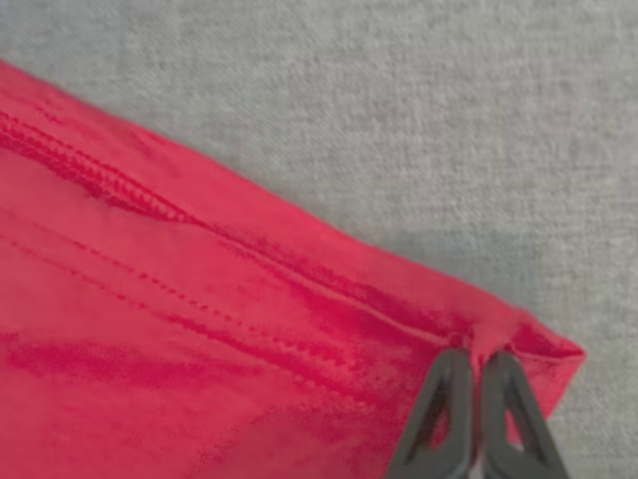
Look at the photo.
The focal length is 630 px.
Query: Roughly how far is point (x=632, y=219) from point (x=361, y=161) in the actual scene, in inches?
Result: 2 in
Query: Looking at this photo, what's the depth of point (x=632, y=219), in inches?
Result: 5 in
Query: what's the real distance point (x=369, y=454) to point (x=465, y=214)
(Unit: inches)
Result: 2 in
